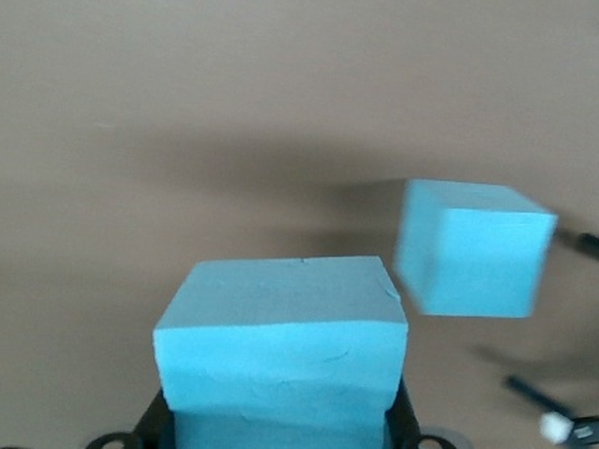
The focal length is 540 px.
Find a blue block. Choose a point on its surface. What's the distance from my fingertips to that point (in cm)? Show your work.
Where the fingertips would meet: at (286, 399), depth ≈ 16.4 cm
Blue block: at (280, 352), depth ≈ 12.9 cm
Ahead = object depth - fingertip depth = 12.9 - 16.4 = -3.5 cm
Right of the fingertips ≈ 0.1 cm
Down from the fingertips ≈ -2.5 cm
Distance = sqrt(ahead^2 + right^2 + down^2) = sqrt((-3.5)^2 + 0.1^2 + (-2.5)^2) = 4.3 cm
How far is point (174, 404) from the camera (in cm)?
13.1
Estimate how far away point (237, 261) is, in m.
0.179
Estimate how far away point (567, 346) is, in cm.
37.0
